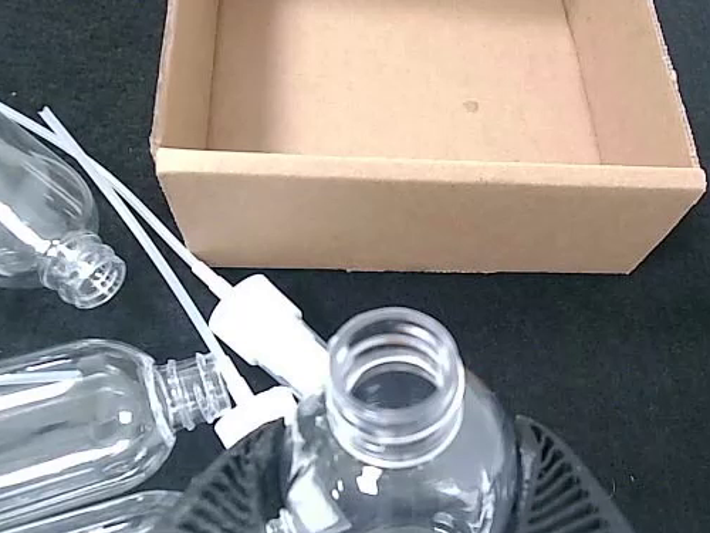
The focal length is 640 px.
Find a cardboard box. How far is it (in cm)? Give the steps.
Location: (429, 215)
Edges: (151, 137), (692, 137)
Span in the image = 692 - 151 = 541 px
Physical span ≈ 14.9 cm
Distance = focal length * physical span / span in the image = 640 * 14.9 / 541 = 17.6 cm
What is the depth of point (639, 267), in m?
0.23
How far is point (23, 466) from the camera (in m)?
0.16
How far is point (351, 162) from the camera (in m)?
0.17
